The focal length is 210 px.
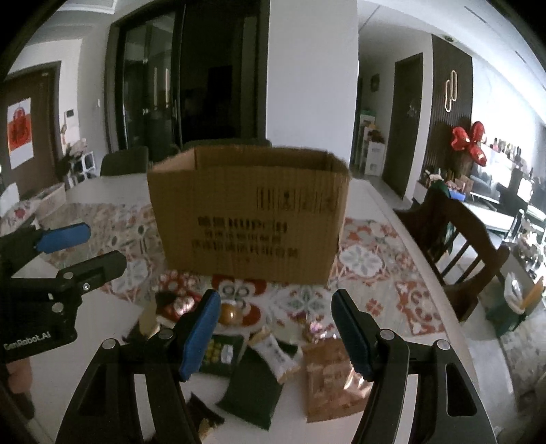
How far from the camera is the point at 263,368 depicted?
170mm

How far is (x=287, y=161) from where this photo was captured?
1.062ft

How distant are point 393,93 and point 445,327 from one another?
3729 mm

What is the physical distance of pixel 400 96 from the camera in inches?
89.98

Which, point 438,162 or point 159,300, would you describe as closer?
point 159,300

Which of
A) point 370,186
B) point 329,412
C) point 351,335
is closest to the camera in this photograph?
point 351,335

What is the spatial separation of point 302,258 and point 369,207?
33.2 centimetres

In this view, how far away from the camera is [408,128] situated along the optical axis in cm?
221.9

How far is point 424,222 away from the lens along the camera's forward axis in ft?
1.805

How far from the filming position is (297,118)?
124.3 centimetres

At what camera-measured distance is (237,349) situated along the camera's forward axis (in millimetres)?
187

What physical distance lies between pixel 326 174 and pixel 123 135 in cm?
215.6

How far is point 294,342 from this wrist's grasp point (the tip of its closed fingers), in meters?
0.106

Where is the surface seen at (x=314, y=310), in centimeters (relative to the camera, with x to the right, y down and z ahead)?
(4.7, 9.1, 24.3)

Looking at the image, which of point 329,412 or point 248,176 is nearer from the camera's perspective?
point 329,412

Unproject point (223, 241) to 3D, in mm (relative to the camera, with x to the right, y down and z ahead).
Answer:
(-62, 8, 244)

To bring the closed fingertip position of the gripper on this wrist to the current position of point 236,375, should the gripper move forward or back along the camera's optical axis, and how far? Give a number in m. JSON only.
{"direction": "forward", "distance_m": 0.034}

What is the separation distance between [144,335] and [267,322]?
0.146 m

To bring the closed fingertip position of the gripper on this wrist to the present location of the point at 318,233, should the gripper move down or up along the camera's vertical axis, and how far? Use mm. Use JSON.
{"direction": "up", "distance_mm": 38}

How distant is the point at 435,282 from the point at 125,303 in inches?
18.79

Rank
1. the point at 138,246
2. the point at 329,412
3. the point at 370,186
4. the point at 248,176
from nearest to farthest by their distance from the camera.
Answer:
the point at 329,412
the point at 248,176
the point at 138,246
the point at 370,186

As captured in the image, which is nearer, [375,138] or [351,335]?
[351,335]

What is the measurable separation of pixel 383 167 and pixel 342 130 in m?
2.375

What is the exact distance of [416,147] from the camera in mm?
2041

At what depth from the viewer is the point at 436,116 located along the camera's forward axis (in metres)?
1.574

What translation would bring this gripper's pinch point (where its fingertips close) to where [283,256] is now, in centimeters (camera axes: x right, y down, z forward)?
(0.7, -1.2, 11.9)

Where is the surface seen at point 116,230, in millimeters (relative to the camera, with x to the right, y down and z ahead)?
(-364, -12, 380)
